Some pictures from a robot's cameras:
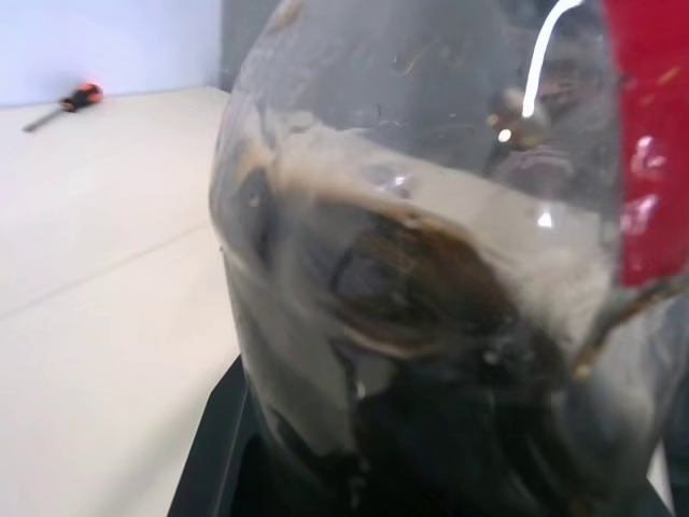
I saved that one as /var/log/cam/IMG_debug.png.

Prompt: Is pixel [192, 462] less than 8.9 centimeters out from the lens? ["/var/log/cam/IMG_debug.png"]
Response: Yes

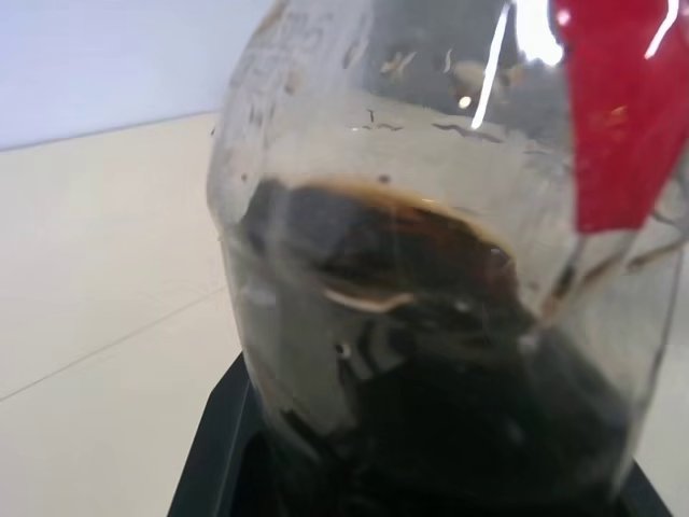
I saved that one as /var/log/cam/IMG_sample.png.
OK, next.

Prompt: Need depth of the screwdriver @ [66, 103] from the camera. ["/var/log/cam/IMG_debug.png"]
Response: 57.2 centimeters

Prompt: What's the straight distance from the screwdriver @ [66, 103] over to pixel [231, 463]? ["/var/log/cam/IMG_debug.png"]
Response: 67.4 centimeters

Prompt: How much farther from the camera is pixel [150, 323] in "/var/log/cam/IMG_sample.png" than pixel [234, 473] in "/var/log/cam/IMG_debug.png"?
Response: 22.1 centimeters

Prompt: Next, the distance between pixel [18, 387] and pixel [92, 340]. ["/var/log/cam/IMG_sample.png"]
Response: 4.4 centimeters

